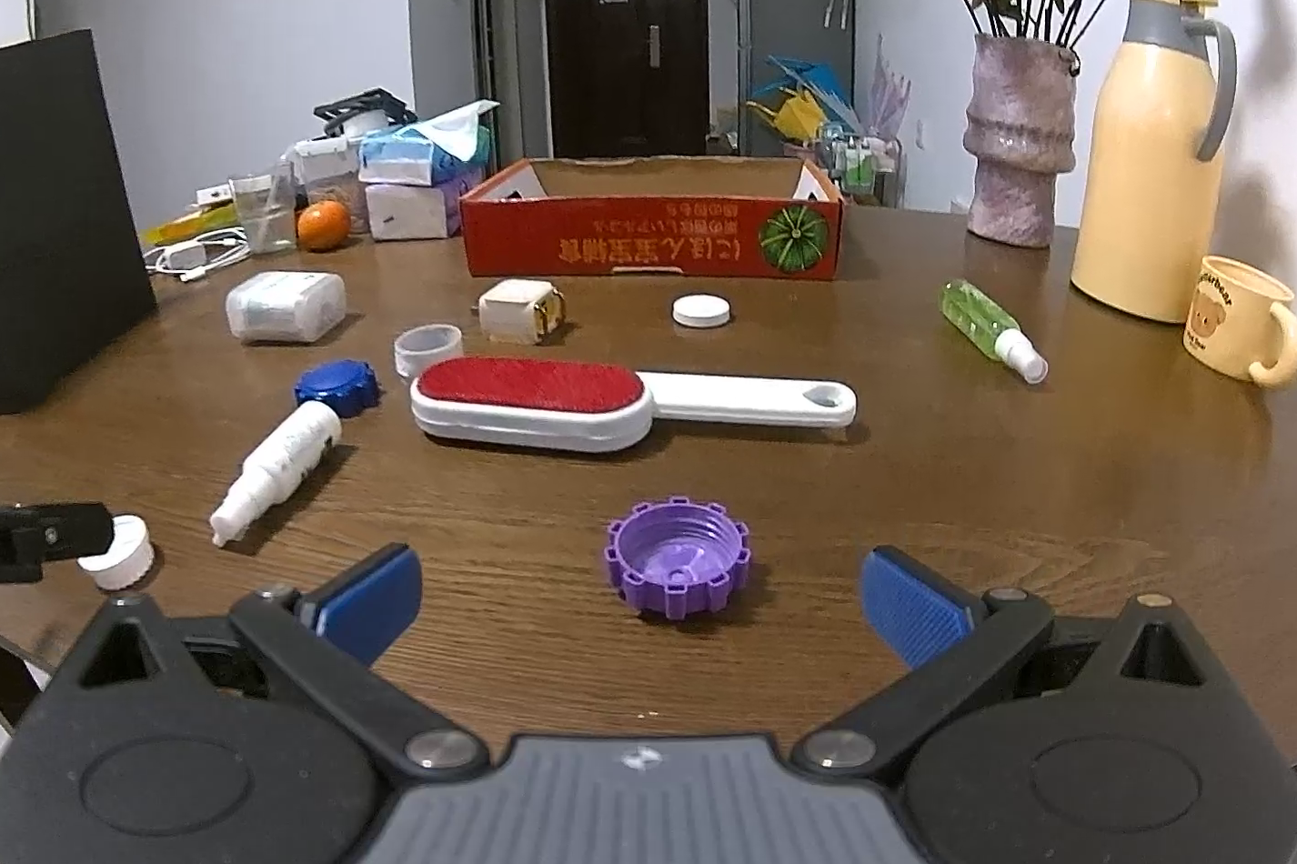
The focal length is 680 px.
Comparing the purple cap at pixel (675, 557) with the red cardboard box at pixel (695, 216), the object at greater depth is the red cardboard box.
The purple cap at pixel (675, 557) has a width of 0.052m.
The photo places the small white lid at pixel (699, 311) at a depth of 0.475m.
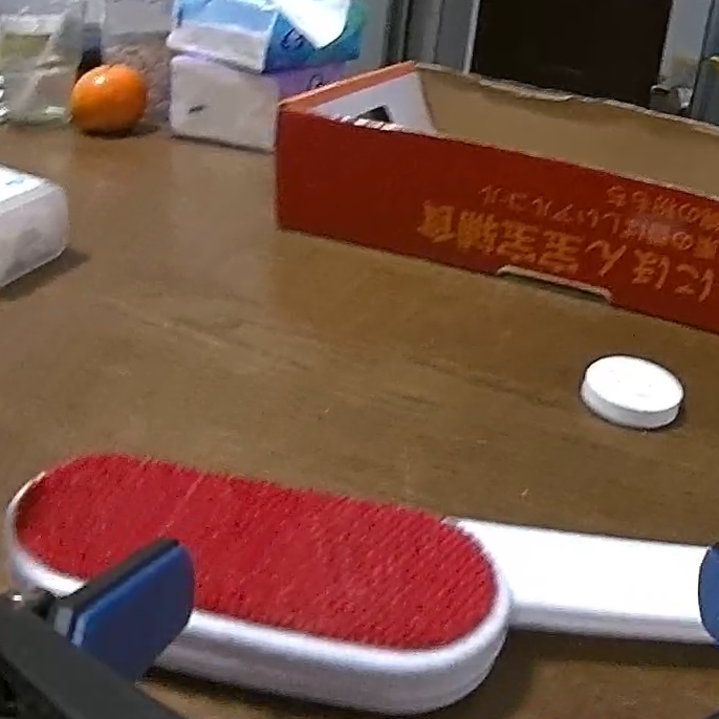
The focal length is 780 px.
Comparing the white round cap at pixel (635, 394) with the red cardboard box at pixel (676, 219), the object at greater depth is the red cardboard box.
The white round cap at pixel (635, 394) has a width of 0.041m.
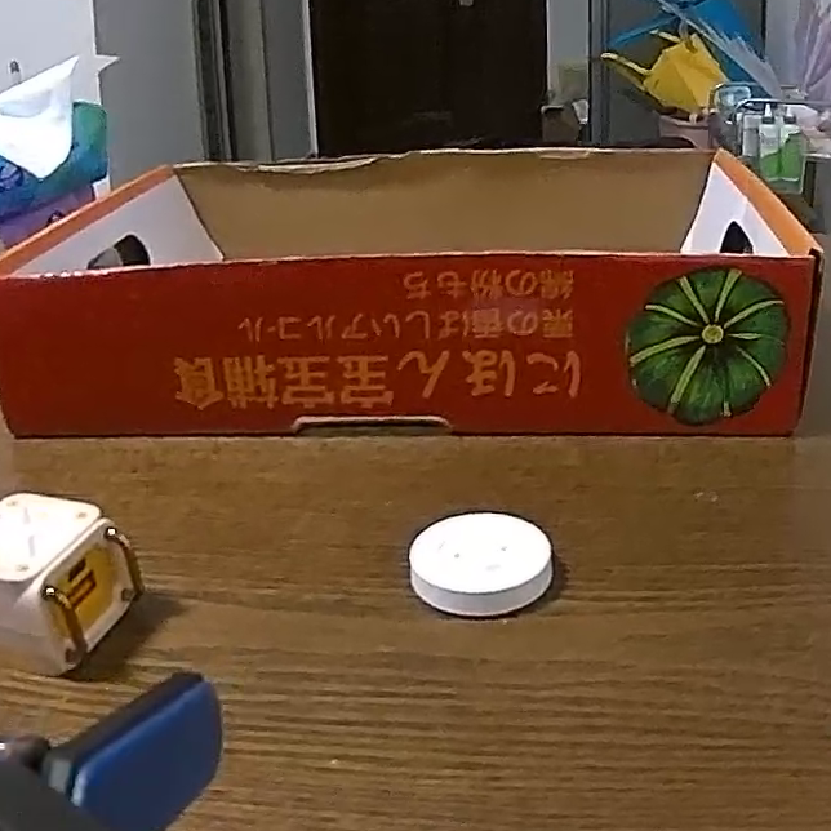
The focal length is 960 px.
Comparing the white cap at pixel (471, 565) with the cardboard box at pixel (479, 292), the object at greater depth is the cardboard box.
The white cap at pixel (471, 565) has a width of 0.040m.
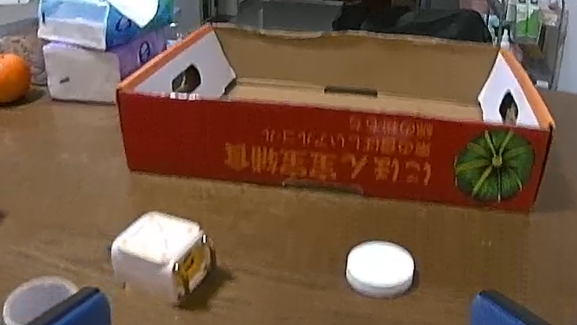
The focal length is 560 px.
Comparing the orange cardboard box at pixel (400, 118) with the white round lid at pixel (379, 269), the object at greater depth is the orange cardboard box.
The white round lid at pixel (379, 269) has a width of 0.040m.
